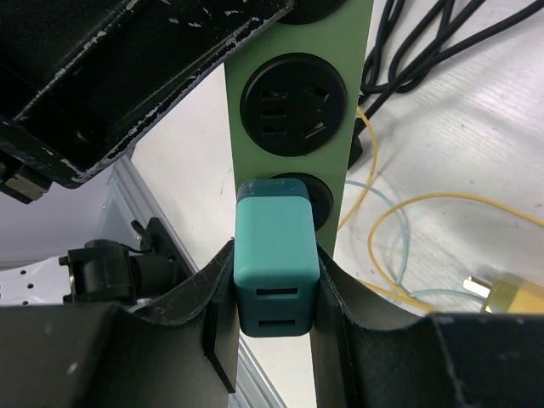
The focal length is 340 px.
What depth would a depth sensor at the camera report for the green power strip (inches)? Answer in a sentence.
From where the picture was taken, the green power strip is about 4.1 in away.
What depth would a depth sensor at the camera report for the teal USB plug (inches)? Answer in a sentence.
From where the picture was taken, the teal USB plug is about 3.9 in away.
Measure the teal USB plug for me, longest side. I need it in inches. Answer in a sentence.
Judging from the image, the teal USB plug is about 2.2 in long.
